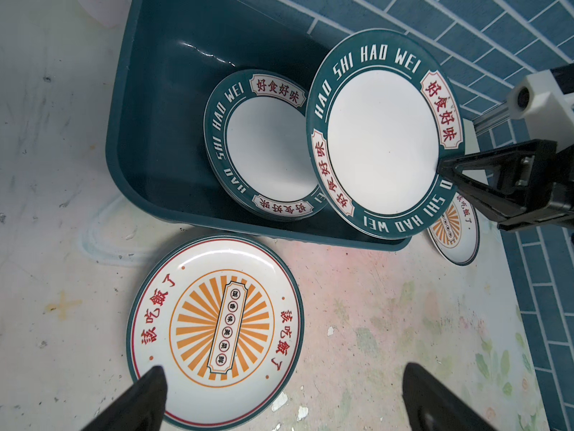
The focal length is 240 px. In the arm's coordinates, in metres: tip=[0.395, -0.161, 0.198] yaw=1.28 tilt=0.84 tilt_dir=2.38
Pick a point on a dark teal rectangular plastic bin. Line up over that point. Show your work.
Dark teal rectangular plastic bin: pixel (188, 42)
Going straight down, the gripper lands at: (200, 330)
Gap right in the image ≈ -0.043 m
Gap up in the image ≈ 0.309 m
Image right, in the arm's axes = (cos(yaw), sin(yaw)) = (cos(1.28), sin(1.28)) = (0.287, 0.958)
Image up, in the arm's axes = (-sin(yaw), cos(yaw)) = (-0.958, 0.287)
Move = gap right × image right + gap up × image up = -0.043 × (0.287, 0.958) + 0.309 × (-0.958, 0.287) = (-0.308, 0.047) m
New position = tip + move = (0.395, -0.161) + (-0.308, 0.047) = (0.087, -0.114) m
Length of the move = √((-0.308)² + 0.047²) = 0.312 m
Lined up before moving (within 0.02 m)? 0.312 ≥ 0.02, so no
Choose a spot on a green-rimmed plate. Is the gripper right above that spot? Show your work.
Green-rimmed plate: pixel (255, 139)
Going straight down, the gripper lands at: (200, 330)
Gap right in the image ≈ 0.043 m
Gap up in the image ≈ 0.206 m
Image right, in the arm's axes = (cos(yaw), sin(yaw)) = (cos(1.28), sin(1.28)) = (0.287, 0.958)
Image up, in the arm's axes = (-sin(yaw), cos(yaw)) = (-0.958, 0.287)
Move = gap right × image right + gap up × image up = 0.043 × (0.287, 0.958) + 0.206 × (-0.958, 0.287) = (-0.185, 0.100) m
New position = tip + move = (0.395, -0.161) + (-0.185, 0.100) = (0.210, -0.061) m
Length of the move = √((-0.185)² + 0.100²) = 0.210 m
Lined up (within 0.02 m)? 0.210 ≥ 0.02, so no
